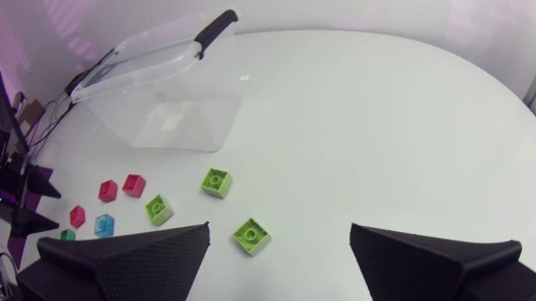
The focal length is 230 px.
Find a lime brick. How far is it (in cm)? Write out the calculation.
Location: (250, 235)
Edge pixels: (241, 247), (262, 226)
Apparent span = √((262 − 241)² + (247 − 226)²) = 30 px
Physical span ≈ 3.5 cm
Depth = focal length × physical span / apparent span = 230 × 3.5 / 30 = 26.8 cm
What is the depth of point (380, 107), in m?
0.365
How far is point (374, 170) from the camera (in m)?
0.300
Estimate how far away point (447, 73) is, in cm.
40.8
